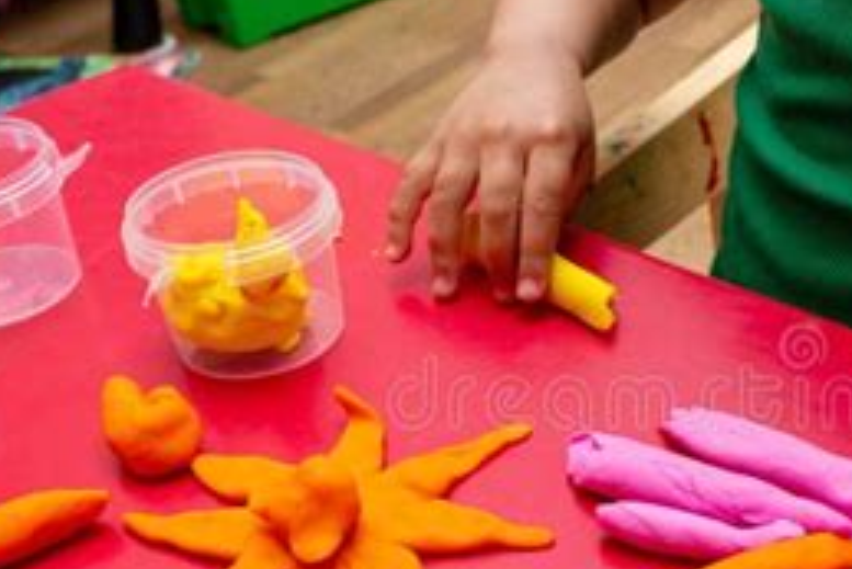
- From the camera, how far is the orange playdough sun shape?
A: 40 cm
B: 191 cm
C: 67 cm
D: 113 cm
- C: 67 cm
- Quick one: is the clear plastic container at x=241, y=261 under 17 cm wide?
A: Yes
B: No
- A: Yes
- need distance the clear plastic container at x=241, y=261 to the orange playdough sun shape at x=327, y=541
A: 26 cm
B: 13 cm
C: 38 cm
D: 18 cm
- B: 13 cm
